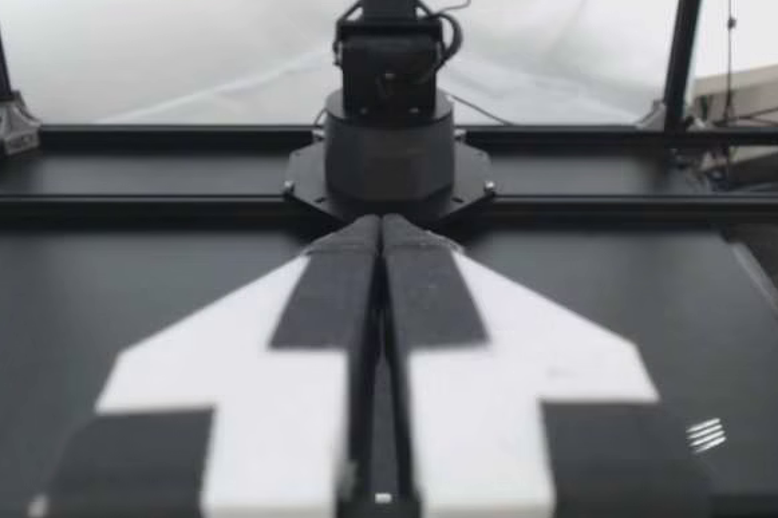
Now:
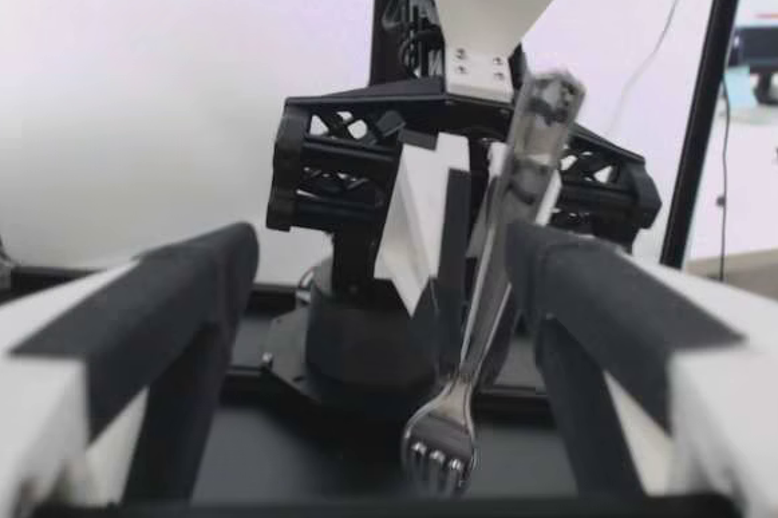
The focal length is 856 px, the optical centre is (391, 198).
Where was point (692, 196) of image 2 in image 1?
[696, 3]
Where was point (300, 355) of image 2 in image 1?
[321, 180]
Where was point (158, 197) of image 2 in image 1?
[170, 50]
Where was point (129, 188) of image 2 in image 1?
[141, 42]
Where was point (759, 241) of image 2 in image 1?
[770, 57]
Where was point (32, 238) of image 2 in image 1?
[54, 99]
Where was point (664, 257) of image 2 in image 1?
[671, 69]
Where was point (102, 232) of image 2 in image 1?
[120, 88]
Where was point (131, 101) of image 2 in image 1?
out of view
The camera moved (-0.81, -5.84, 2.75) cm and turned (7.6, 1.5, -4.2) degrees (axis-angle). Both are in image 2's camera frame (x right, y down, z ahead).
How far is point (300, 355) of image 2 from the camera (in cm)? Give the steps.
Same point in image 1: (321, 180)
Lens distortion: small
With the camera's turn undone = (321, 180) rotated by (-7.6, -1.5, 4.2) degrees = (295, 288)
Parallax in y = 288 − 355 = -67 px
Pixels from centre = 288 − 198 = 90 px
Depth = (focal length × move down − pixels from centre × move ahead) / parallax = (856 × (-5.84) − 90 × 2.75) / (-67) = (-4999.04 − 247.5) / (-67) = -5246.54 / (-67) = 78.3 cm
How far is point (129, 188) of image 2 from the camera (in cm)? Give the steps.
Same point in image 1: (141, 42)
Lens distortion: small
With the camera's turn undone = (141, 42) rotated by (-7.6, -1.5, 4.2) degrees = (129, 138)
Parallax in y = 138 − 188 = -50 px
Pixels from centre = 138 − 198 = -60 px
Depth = (focal length × move down − pixels from centre × move ahead) / parallax = (856 × (-5.84) − (-60) × 2.75) / (-50) = (-4999.04 − (-165)) / (-50) = -4834.04 / (-50) = 96.7 cm
